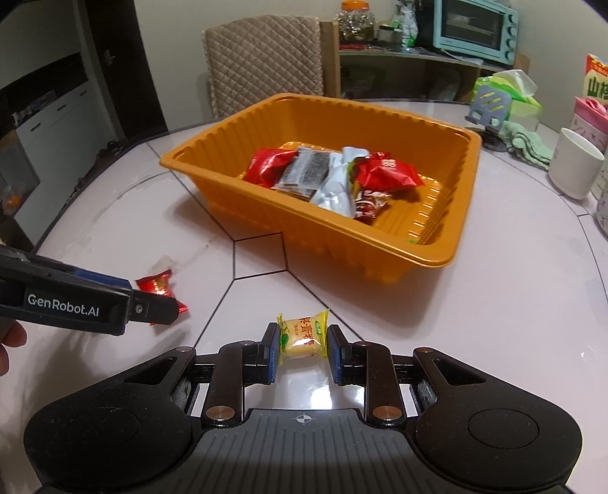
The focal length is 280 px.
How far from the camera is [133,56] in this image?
5.880 feet

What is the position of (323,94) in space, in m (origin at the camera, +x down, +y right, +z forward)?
(-0.652, 0.074, 0.961)

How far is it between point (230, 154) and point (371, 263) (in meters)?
0.214

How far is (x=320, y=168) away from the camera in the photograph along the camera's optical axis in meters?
0.286

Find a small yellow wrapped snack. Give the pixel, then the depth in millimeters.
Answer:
(304, 336), 144 millimeters

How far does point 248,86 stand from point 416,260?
1.045m

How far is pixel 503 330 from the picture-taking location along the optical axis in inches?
6.94

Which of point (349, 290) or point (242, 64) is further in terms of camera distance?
point (242, 64)

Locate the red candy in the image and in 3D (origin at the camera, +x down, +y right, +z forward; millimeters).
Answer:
[157,284], at (17, -117, 206)

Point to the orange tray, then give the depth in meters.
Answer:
[380,247], 0.153 meters

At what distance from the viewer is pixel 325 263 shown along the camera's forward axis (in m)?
0.234

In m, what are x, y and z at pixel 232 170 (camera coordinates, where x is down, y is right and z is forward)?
(-0.110, -0.084, 0.316)

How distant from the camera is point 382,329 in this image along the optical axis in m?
0.192

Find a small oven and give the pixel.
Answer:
(474, 28)

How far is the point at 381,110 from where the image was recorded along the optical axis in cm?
28.7

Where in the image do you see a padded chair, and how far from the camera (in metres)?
(262, 57), 0.834 metres

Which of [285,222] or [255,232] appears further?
[255,232]

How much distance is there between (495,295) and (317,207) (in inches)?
6.50

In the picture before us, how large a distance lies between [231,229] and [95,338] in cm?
17.0

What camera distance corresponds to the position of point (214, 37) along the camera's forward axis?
2.452ft

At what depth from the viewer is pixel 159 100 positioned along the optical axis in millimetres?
1065

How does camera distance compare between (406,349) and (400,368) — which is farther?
(406,349)
